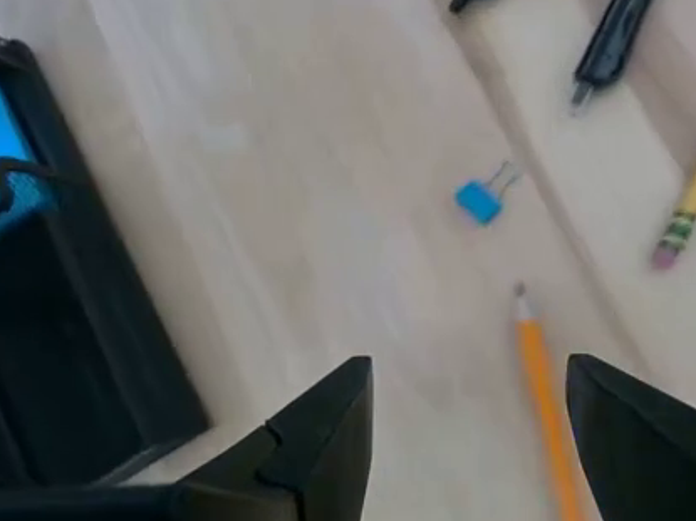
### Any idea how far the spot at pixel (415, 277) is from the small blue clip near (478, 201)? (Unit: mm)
The direct distance between the spot at pixel (415, 277) and the small blue clip near (478, 201) works out to 38 mm.

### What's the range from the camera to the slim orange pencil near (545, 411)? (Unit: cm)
The distance between the lens and the slim orange pencil near (545, 411) is 18.4 cm.

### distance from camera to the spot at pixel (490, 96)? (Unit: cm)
The distance from the camera to the spot at pixel (490, 96) is 20.8 cm.

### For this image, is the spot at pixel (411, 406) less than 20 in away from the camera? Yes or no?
yes

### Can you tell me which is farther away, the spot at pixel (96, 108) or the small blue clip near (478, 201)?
In terms of distance to the camera, between the spot at pixel (96, 108) and the small blue clip near (478, 201) the larger belongs to the spot at pixel (96, 108).

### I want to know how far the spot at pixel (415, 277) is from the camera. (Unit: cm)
Looking through the camera, the spot at pixel (415, 277) is about 21.0 cm away.

